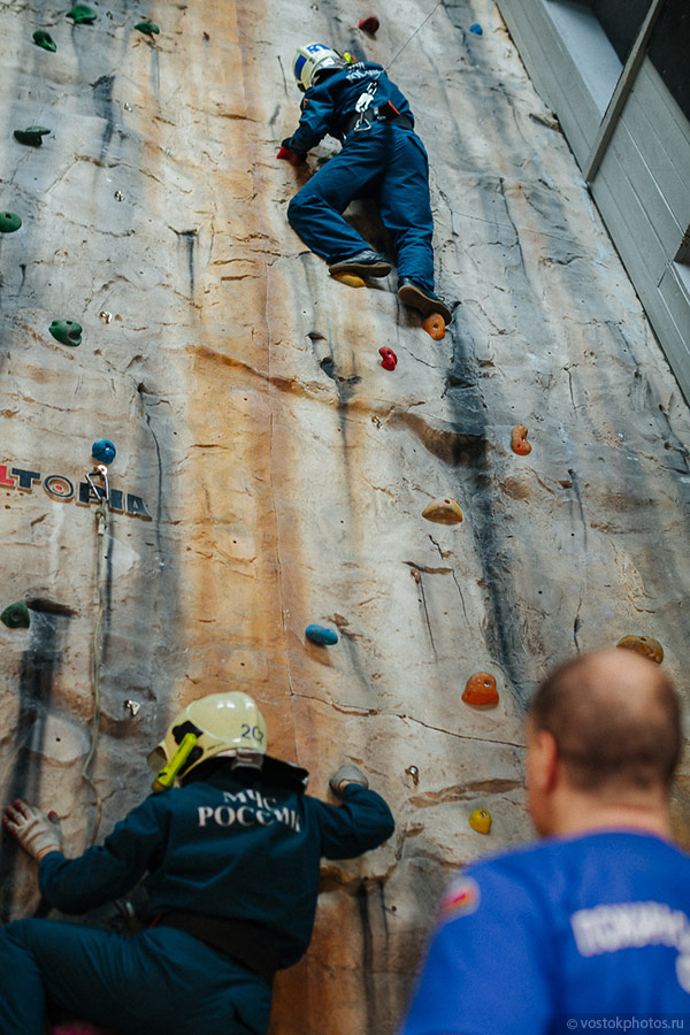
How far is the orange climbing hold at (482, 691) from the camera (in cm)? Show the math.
Edges: (461, 696), (499, 696)
True span: about 11.7 cm
Span in the image = 499 - 461 = 38 px
Focal length: about 970 px
Distance from the camera = focal length * true span / span in the image = 970 * 11.7 / 38 = 298.7 cm
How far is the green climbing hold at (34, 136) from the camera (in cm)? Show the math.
Edges: (14, 130), (47, 136)
True span: about 14.3 cm
Span in the image = sqrt((47 - 14)^2 + (136 - 130)^2) = 34 px
Distance from the camera = focal length * true span / span in the image = 970 * 14.3 / 34 = 408.0 cm
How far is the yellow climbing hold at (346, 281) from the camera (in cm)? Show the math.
Edges: (332, 276), (365, 285)
True span: about 15.3 cm
Span in the image = sqrt((365 - 332)^2 + (285 - 276)^2) = 34 px
Distance from the camera = focal length * true span / span in the image = 970 * 15.3 / 34 = 436.5 cm
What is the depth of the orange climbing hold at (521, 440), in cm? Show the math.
Edges: (516, 425), (523, 456)
True span: about 12.8 cm
Span in the image = sqrt((523 - 516)^2 + (456 - 425)^2) = 32 px
Distance from the camera = focal length * true span / span in the image = 970 * 12.8 / 32 = 388.0 cm
